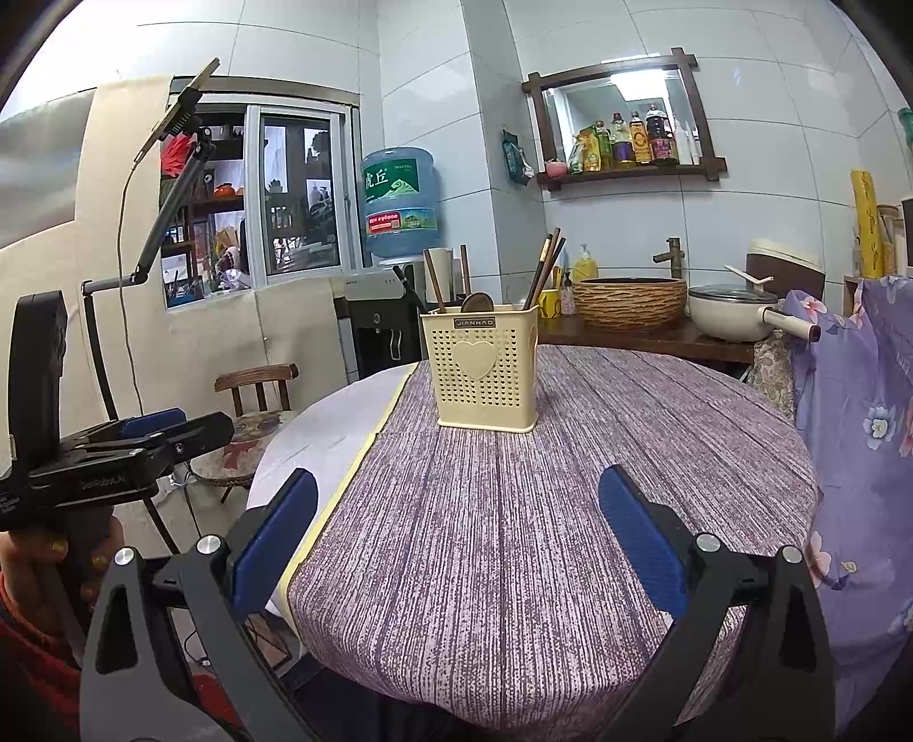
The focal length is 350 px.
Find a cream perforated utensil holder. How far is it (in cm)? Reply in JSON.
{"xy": [480, 354], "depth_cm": 42.5}
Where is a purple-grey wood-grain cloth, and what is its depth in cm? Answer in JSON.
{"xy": [467, 578], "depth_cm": 22.2}
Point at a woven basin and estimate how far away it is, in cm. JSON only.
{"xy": [606, 302], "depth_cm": 90.8}
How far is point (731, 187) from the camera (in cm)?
83.9
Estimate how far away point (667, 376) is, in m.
0.556
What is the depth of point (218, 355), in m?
0.885
